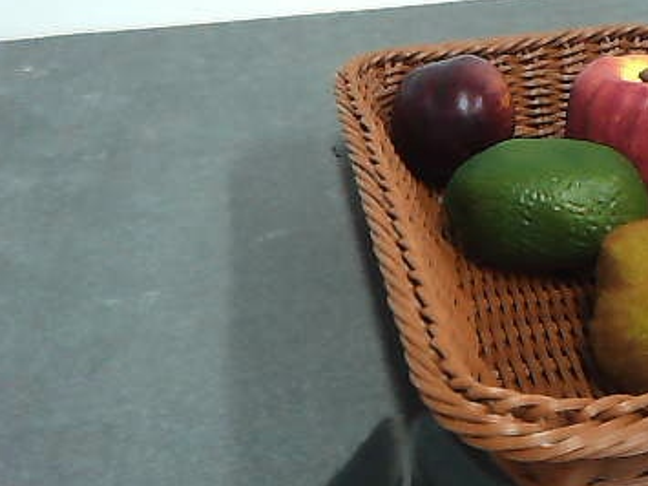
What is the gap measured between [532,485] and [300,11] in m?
0.541

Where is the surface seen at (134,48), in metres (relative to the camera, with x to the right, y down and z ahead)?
(-0.146, -0.151, 0.665)

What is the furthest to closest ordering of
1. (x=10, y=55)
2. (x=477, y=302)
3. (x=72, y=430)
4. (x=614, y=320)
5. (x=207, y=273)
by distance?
(x=10, y=55)
(x=207, y=273)
(x=477, y=302)
(x=72, y=430)
(x=614, y=320)

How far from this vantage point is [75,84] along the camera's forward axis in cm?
60.2

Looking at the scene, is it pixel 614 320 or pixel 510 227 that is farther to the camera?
pixel 510 227

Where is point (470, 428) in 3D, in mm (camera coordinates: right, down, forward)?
(37, 47, 205)

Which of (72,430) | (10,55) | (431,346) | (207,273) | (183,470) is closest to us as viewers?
(431,346)

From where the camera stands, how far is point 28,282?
39.3cm

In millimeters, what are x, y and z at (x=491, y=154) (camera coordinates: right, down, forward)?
(69, -36, 335)

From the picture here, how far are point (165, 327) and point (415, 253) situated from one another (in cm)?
13.1

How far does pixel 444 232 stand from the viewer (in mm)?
367

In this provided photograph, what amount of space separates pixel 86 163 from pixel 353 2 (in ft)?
1.020

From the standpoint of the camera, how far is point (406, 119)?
0.394m

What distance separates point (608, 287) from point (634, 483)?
0.065 meters

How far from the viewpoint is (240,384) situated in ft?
1.048

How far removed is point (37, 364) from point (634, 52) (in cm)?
33.1

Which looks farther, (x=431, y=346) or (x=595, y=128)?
(x=595, y=128)

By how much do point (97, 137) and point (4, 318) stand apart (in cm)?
18.2

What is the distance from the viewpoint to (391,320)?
1.127 feet

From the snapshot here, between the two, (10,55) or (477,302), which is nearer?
(477,302)

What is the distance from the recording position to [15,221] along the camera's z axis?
0.441 m

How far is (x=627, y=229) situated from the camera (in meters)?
0.283

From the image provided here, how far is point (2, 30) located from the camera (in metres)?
0.690
